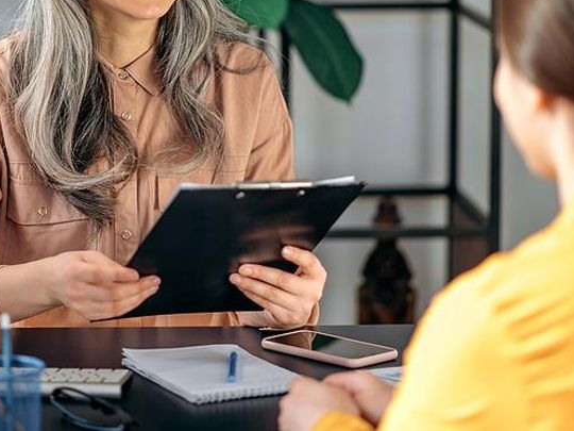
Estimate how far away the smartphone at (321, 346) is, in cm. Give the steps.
Edges: (270, 336), (387, 362)
Actual span across the line of sight ≈ 12.1 cm
Span in the image = √((387 − 270)² + (362 − 336)²) = 120 px
Focal length ≈ 2790 px
Depth = focal length × actual span / span in the image = 2790 × 12.1 / 120 = 281.3 cm
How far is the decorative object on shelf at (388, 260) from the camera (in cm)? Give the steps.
Edges: (387, 196), (386, 324)
Actual span across the line of sight ≈ 20.4 cm
Span in the image = √((387 − 386)² + (324 − 196)²) = 128 px
Depth = focal length × actual span / span in the image = 2790 × 20.4 / 128 = 444.7 cm
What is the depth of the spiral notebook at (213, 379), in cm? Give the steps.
Edges: (122, 351), (296, 376)
Actual span across the line of sight ≈ 17.3 cm
Span in the image = √((296 − 122)² + (376 − 351)²) = 176 px
Depth = focal length × actual span / span in the image = 2790 × 17.3 / 176 = 274.2 cm
